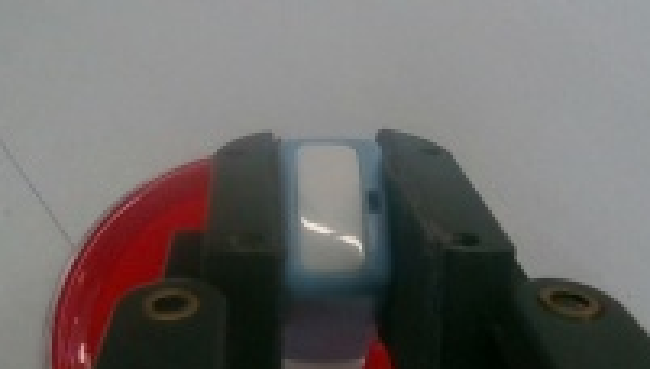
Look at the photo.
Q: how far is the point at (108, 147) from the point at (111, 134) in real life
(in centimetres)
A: 0.4 cm
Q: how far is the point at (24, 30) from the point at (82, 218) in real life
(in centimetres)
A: 6.6 cm
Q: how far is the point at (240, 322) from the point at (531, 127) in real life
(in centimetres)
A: 12.3 cm
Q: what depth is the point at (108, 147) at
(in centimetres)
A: 17.2 cm
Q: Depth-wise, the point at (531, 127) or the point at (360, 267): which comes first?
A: the point at (360, 267)
